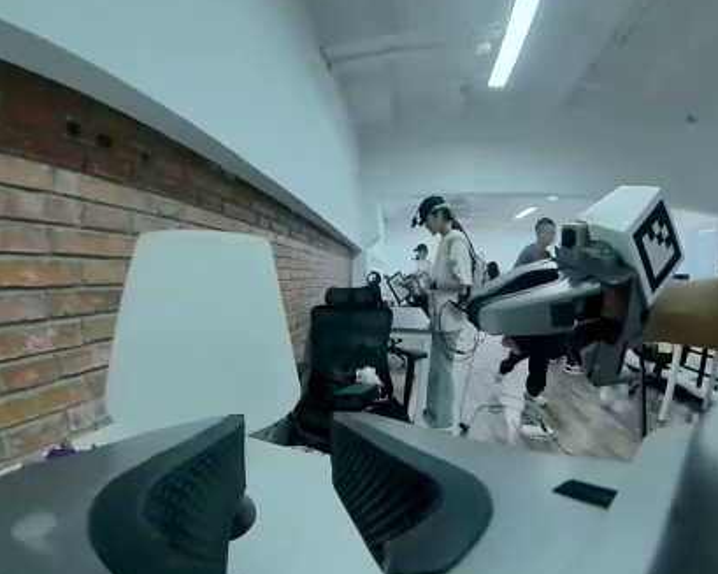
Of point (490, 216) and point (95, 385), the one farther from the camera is point (490, 216).
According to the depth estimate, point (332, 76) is 2.0 meters from the camera.
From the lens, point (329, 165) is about 1.7 meters away.
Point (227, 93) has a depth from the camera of 0.6 meters.
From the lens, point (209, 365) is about 0.2 meters away.
